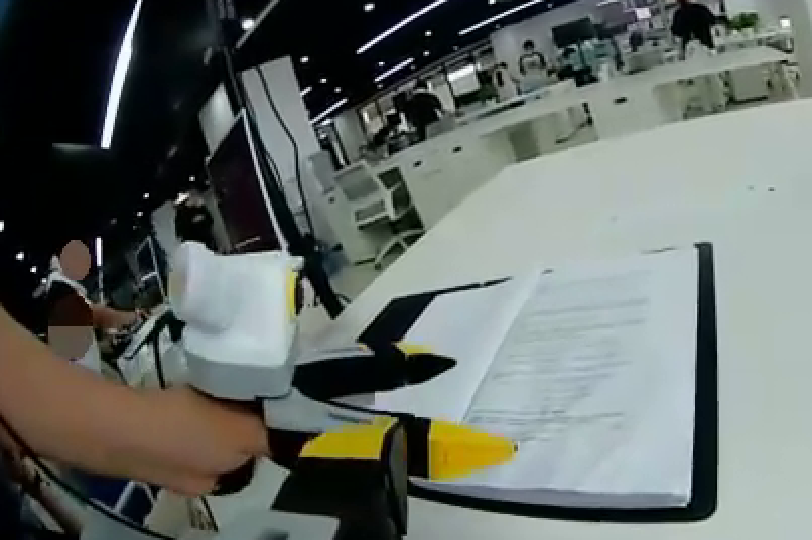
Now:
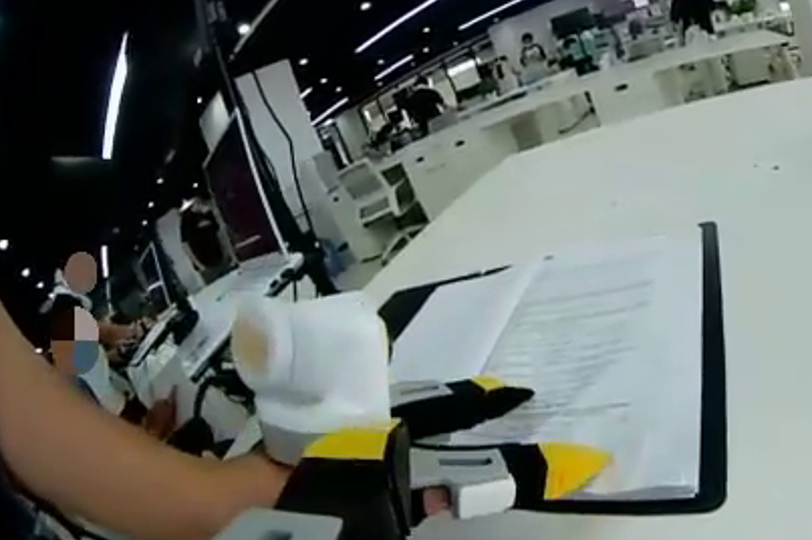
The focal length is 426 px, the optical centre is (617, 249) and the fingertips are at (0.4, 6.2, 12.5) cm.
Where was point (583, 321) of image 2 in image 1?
[580, 333]
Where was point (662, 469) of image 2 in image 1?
[655, 478]
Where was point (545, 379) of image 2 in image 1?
[541, 387]
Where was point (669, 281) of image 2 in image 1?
[665, 298]
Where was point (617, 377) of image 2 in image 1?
[611, 389]
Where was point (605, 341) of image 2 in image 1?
[601, 354]
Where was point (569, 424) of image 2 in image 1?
[564, 431]
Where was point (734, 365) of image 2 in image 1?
[727, 378]
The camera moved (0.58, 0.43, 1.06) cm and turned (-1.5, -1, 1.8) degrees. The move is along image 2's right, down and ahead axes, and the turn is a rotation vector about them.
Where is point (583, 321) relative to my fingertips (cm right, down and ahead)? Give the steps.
Match in image 1: (580, 333)
Lens distortion: small
Corrected for the turn = (580, 333) rotated by (1.5, 1, -1.8) degrees = (590, 322)
Disparity in x = 590 - 583 = 7 px, too small to triangulate
Depth by eye ≈ 36.1 cm
Right of the camera = (x - centre x) * depth / focal length = (583 - 617) * 36.1 / 426 = -2.9 cm
Down from the camera = (y - centre y) * depth / focal length = (321 - 249) * 36.1 / 426 = 6.1 cm
From the fingertips = (right, down, depth) - fingertips = (-2.9, 6.1, 36.1) - (0.4, 6.2, 12.5) = (-3.3, -0.1, 23.6) cm
Would closing now pinch that exact spot? no
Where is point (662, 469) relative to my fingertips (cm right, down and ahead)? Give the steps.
Match in image 1: (655, 478)
Lens distortion: too large to triangulate
Depth by eye ≈ 21.1 cm
Right of the camera ≈ 2.4 cm
Down from the camera ≈ 12.1 cm
From the fingertips = (right, down, depth) - fingertips = (2.4, 12.1, 21.1) - (0.4, 6.2, 12.5) = (2.0, 5.9, 8.6) cm
Would closing now pinch that exact spot? no
